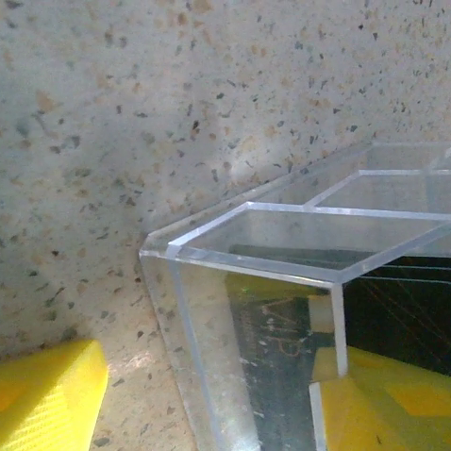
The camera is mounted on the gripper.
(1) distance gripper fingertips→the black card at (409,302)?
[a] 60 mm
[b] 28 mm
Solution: [a]
